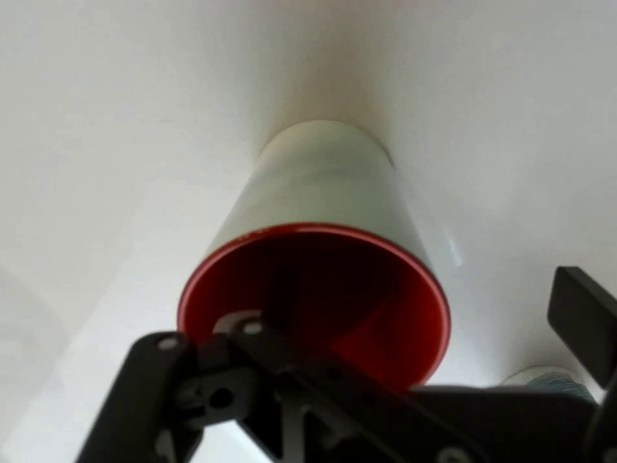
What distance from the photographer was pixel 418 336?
160mm

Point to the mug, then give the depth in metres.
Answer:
(321, 183), 0.153 metres

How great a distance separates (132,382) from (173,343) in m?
0.01

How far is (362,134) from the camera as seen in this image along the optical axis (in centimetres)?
21.9

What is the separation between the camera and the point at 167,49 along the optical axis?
0.21 metres

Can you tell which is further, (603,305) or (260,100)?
(260,100)

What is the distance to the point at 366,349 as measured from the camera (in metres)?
0.18

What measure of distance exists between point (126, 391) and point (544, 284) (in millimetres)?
242

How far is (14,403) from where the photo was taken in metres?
0.35

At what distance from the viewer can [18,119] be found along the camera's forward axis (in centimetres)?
23.3

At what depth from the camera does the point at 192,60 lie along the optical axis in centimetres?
21.2

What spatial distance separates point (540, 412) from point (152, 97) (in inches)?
7.95

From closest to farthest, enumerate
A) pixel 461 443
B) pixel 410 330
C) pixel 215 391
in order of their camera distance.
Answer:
pixel 461 443 → pixel 215 391 → pixel 410 330

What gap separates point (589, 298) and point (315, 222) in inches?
3.26

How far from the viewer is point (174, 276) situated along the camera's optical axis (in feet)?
0.91

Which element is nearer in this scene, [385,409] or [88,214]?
[385,409]

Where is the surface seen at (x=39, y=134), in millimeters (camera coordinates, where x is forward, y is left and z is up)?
(236, 130, 47)

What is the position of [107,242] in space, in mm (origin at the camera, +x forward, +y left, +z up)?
(269, 112, -6)
